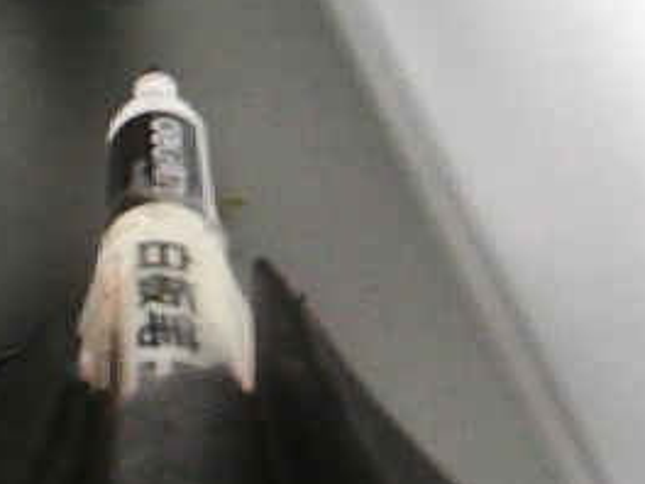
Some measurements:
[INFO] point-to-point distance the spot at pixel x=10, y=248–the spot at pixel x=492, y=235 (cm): 83
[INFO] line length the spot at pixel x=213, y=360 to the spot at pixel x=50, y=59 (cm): 118
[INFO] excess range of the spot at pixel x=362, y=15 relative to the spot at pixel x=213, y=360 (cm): 37
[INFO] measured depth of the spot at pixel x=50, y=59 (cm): 123
